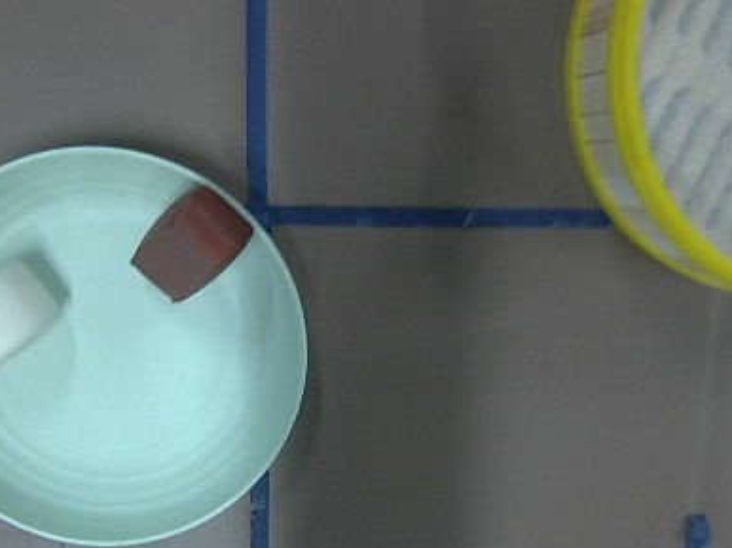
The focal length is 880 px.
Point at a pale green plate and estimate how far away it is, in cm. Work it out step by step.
Location: (150, 406)
Opposite edges: (99, 148), (99, 543)
Apparent span = 543 - 148 = 395 px
Real span ~ 19.6 cm
Distance = focal length * real span / apparent span = 880 * 19.6 / 395 = 43.7 cm
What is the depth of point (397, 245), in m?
0.447
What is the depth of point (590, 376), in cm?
46.5
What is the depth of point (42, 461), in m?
0.453
